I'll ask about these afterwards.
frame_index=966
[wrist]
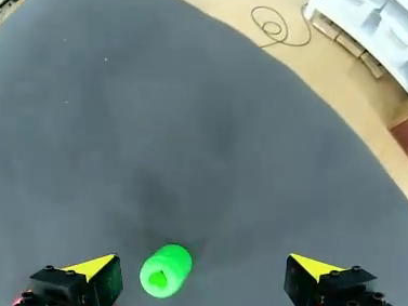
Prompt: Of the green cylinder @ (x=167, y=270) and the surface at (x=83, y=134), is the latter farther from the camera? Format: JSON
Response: {"value": true}

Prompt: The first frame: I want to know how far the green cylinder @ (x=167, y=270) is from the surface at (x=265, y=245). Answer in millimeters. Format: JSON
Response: {"value_mm": 82}

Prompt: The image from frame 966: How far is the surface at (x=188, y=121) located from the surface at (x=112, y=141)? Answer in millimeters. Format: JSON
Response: {"value_mm": 69}

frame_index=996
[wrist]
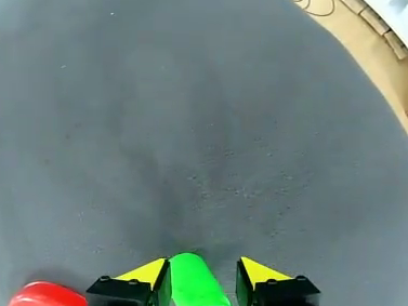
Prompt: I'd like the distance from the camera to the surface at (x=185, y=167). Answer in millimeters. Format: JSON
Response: {"value_mm": 142}

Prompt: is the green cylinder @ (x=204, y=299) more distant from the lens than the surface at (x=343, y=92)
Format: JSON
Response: {"value": false}

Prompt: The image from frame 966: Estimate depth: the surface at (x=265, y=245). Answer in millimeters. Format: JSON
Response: {"value_mm": 160}

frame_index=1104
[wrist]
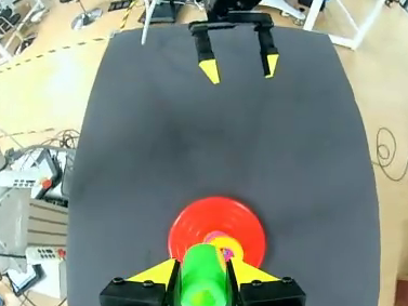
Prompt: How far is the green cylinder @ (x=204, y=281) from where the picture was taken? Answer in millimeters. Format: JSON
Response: {"value_mm": 91}

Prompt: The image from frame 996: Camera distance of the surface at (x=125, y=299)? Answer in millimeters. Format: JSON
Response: {"value_mm": 65}

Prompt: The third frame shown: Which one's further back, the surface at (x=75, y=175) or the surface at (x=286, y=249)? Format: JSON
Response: {"value": "surface at (x=75, y=175)"}

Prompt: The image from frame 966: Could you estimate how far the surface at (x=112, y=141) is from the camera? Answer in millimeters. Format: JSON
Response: {"value_mm": 189}

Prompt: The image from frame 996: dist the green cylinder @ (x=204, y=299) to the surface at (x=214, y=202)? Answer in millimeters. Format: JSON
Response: {"value_mm": 64}

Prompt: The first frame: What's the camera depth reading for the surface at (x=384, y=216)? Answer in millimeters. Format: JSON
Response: {"value_mm": 156}

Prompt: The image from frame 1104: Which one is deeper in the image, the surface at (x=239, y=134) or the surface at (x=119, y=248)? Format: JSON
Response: {"value": "surface at (x=239, y=134)"}

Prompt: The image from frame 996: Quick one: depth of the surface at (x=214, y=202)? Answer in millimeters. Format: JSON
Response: {"value_mm": 139}

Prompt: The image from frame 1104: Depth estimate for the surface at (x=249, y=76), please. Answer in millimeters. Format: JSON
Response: {"value_mm": 510}

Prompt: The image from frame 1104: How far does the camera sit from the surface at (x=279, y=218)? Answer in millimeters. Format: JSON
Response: {"value_mm": 396}

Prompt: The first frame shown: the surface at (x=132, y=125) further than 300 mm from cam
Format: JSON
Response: {"value": false}

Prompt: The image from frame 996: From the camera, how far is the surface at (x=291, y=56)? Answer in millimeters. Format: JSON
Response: {"value_mm": 143}

